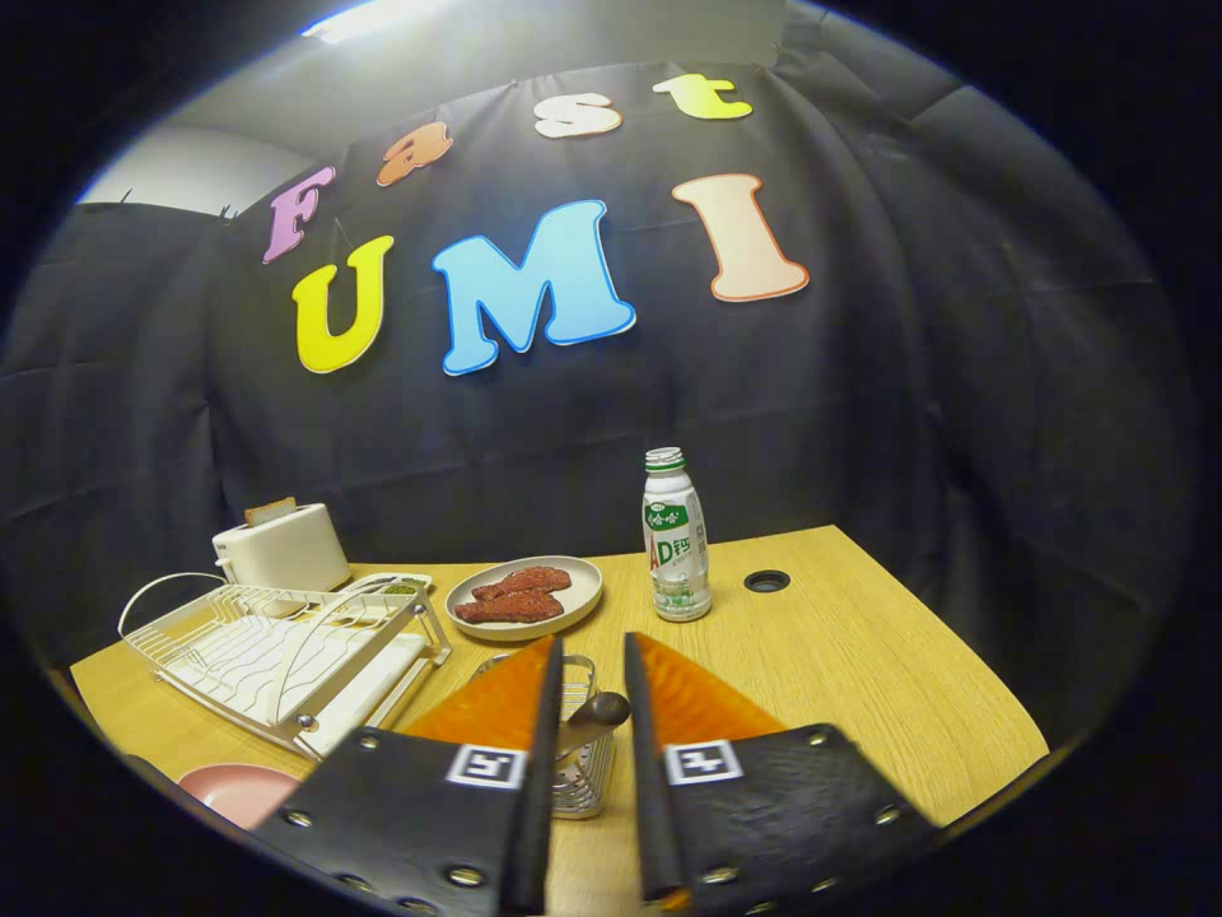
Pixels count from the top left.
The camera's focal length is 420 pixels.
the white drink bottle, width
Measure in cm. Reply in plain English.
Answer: Maybe 6.1 centimetres.
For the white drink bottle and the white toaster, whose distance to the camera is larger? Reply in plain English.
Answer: The white toaster sits farther back.
